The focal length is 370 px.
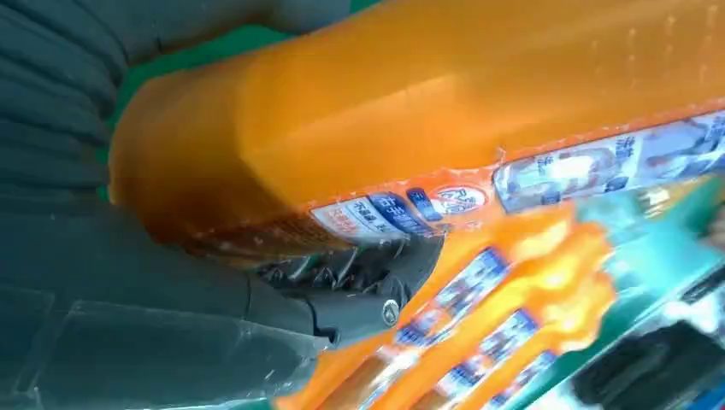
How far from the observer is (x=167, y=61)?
164 millimetres

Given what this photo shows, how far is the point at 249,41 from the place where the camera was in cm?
17.4

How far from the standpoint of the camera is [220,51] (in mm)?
171

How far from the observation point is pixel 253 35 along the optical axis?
0.17 metres
